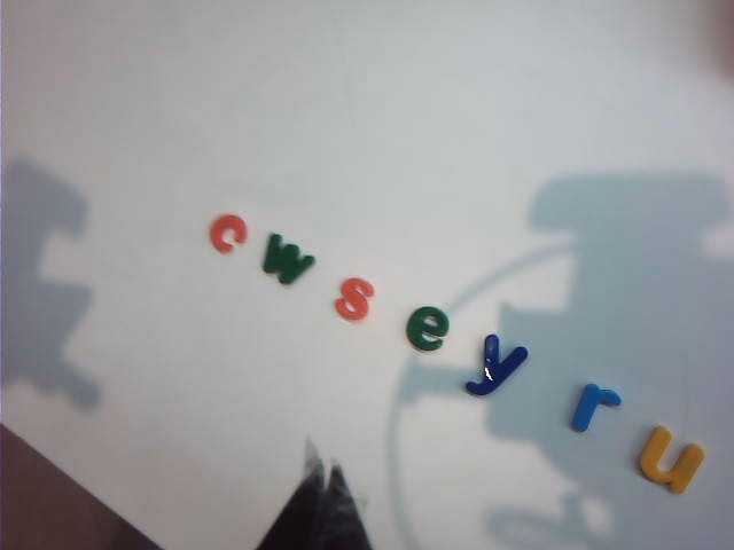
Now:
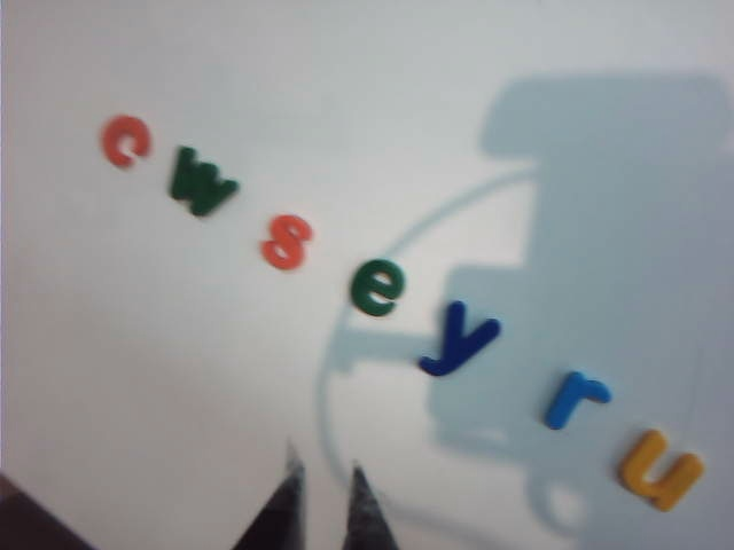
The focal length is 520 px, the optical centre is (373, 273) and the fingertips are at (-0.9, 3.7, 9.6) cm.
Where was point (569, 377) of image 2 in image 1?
[586, 388]
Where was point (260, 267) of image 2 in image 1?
[333, 321]
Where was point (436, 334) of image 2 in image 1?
[476, 362]
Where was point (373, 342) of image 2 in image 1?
[430, 375]
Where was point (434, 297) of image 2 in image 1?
[474, 333]
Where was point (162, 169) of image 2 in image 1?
[256, 251]
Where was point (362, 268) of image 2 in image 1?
[415, 314]
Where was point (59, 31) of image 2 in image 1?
[175, 156]
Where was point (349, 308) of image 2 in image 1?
[406, 347]
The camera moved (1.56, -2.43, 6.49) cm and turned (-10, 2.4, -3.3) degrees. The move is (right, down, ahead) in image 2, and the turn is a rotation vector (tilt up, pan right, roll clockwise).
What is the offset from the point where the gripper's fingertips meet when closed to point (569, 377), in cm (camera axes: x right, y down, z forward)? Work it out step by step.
Match in image 1: (586, 388)
Lens distortion: small
Corrected for the turn = (586, 388) rotated by (10, -2.4, 3.3) degrees = (552, 305)
Parallax in y = 305 − 377 = -72 px
Pixels from centre = 305 − 273 = 32 px
Depth = (focal length × move down − pixels from centre × move ahead) ÷ parallax = (520 × (-2.43) − 32 × 6.49) ÷ (-72) = (-1263.6 − 207.68) ÷ (-72) = -1471.28 ÷ (-72) = 20.4 cm
Right of the camera = (x − centre x) × depth ÷ focal length = (569 − 373) × 20.4 ÷ 520 = 7.7 cm
Down from the camera = (y − centre y) × depth ÷ focal length = (377 − 273) × 20.4 ÷ 520 = 4.1 cm
From the fingertips = (right, down, depth) − fingertips = (7.7, 4.1, 20.4) − (-0.9, 3.7, 9.6) = (8.6, 0.4, 10.8) cm
Between the fingers? no
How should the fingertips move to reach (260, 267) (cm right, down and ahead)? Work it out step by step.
Match in image 1: (333, 321)
Lens distortion: small
Corrected for the turn = (333, 321) rotated by (10, -2.4, 3.3) degrees = (311, 227)
Parallax in x = 311 − 260 = 51 px
Pixels from centre = 311 − 373 = -62 px
Depth = (focal length × move right − pixels from centre × move ahead) ÷ parallax = (520 × 1.56 − (-62) × 6.49) ÷ 51 = (811.2 − (-402.38)) ÷ 51 = 1213.58 ÷ 51 = 23.8 cm
Right of the camera = (x − centre x) × depth ÷ focal length = (260 − 373) × 23.8 ÷ 520 = -5.2 cm
Down from the camera = (y − centre y) × depth ÷ focal length = (267 − 273) × 23.8 ÷ 520 = -0.3 cm
From the fingertips = (right, down, depth) − fingertips = (-5.2, -0.3, 23.8) − (-0.9, 3.7, 9.6) = (-4.3, -4.0, 14.2) cm
Between the fingers? no
